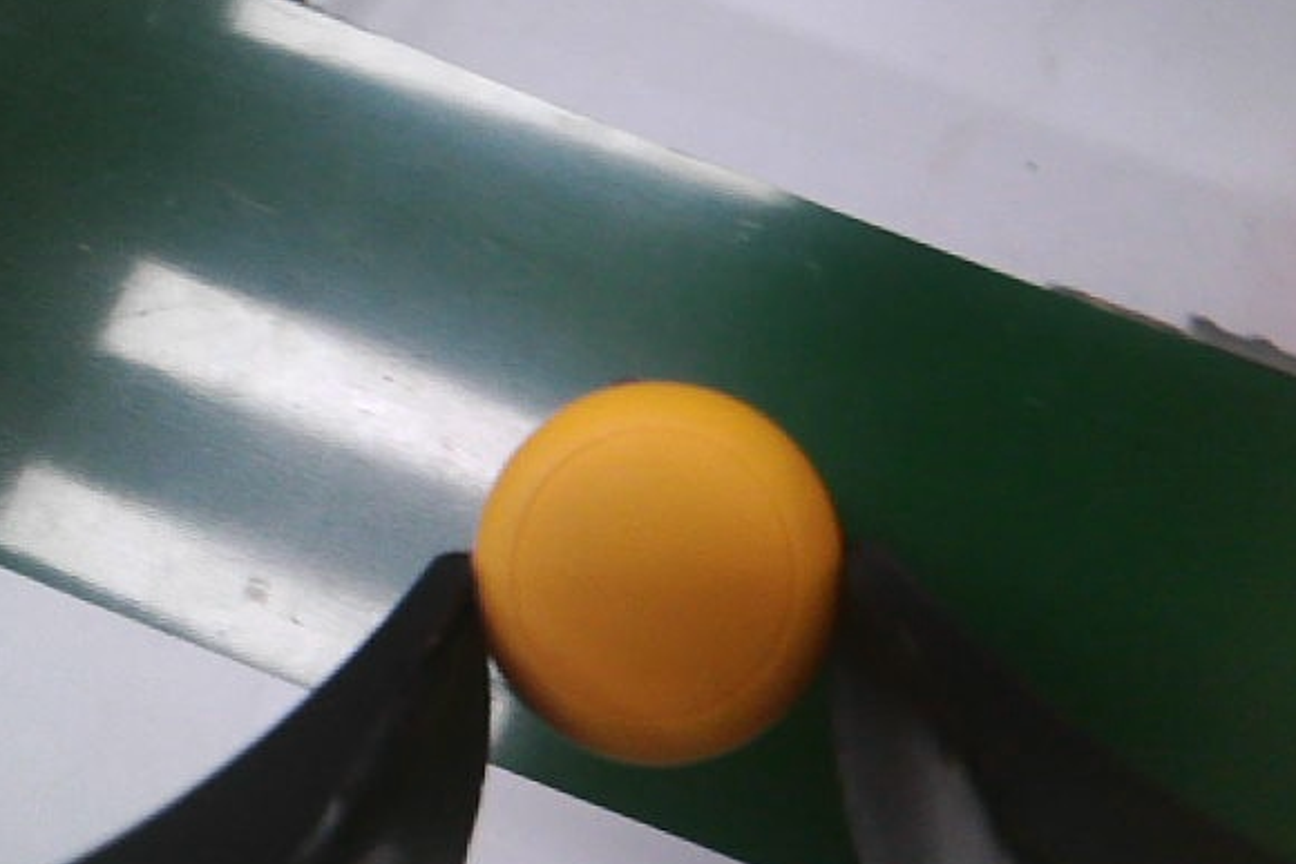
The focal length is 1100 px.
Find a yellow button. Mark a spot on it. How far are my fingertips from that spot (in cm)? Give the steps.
Where the fingertips would meet: at (682, 637), depth ≈ 11.7 cm
Yellow button: at (658, 552), depth ≈ 10.6 cm
Ahead = object depth - fingertip depth = 10.6 - 11.7 = -1.1 cm
Right of the fingertips ≈ -0.3 cm
Down from the fingertips ≈ -1.1 cm
Total distance = √(ahead² + right² + down²) = √((-1.1)² + (-0.3)² + (-1.1)²) = 1.6 cm
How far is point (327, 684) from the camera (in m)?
0.086
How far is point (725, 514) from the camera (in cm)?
10.7
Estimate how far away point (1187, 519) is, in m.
0.254
